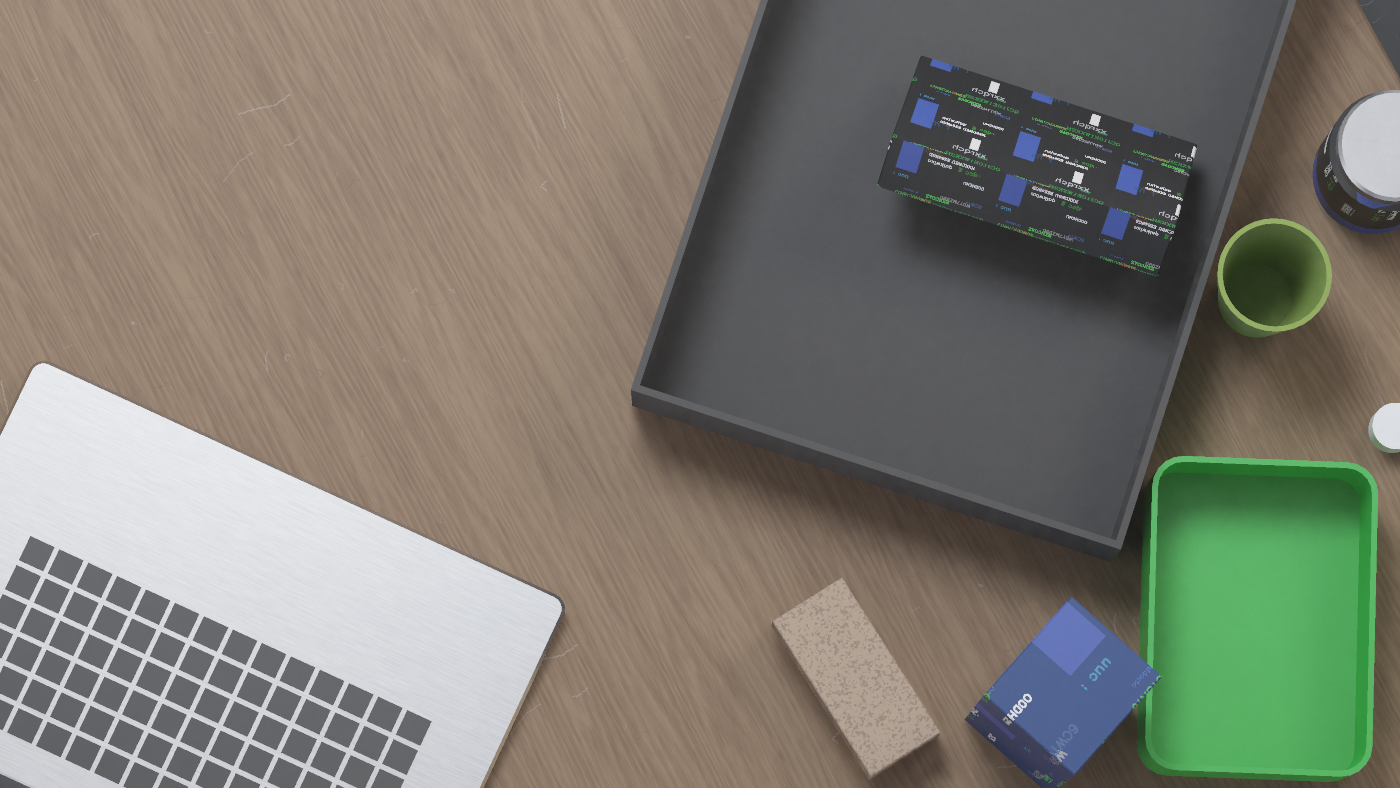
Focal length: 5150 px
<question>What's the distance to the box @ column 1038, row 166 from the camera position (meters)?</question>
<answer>That's 3.01 meters.</answer>
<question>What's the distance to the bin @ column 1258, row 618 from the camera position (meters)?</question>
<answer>That's 3.06 meters.</answer>
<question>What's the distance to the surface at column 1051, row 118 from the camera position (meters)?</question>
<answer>That's 3.05 meters.</answer>
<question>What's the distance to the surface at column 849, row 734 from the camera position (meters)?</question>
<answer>That's 3.02 meters.</answer>
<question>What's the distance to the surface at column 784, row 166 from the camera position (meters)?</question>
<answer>That's 3.09 meters.</answer>
